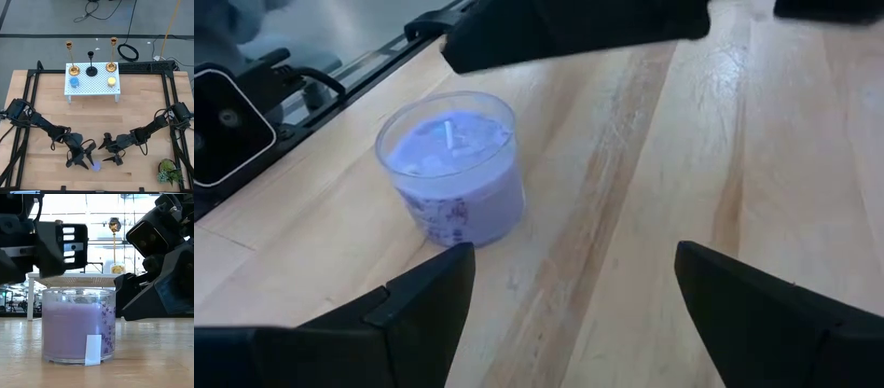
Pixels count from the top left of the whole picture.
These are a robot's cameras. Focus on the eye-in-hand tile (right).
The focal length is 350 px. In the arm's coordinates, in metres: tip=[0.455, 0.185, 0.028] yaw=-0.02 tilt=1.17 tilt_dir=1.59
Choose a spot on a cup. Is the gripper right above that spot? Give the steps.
Cup: at (453, 171)
Spot straight below the gripper: (575, 293)
Error right in the picture ≈ -0.039 m
Error up in the picture ≈ 0.026 m
Picture right, in the arm's axes = (cos(yaw), sin(yaw)) = (cos(-0.02), sin(-0.02)) = (1.000, -0.020)
Picture up, in the arm's axes = (-sin(yaw), cos(yaw)) = (0.020, 1.000)
Move = error right × picture right + error up × picture up = -0.039 × (1.000, -0.020) + 0.026 × (0.020, 1.000) = (-0.038, 0.027) m
New position = tip + move = (0.455, 0.185) + (-0.038, 0.027) = (0.417, 0.212) m
Length of the move = √((-0.038)² + 0.027²) = 0.047 m
Lined up (within 0.02 m)? 0.047 ≥ 0.02, so no
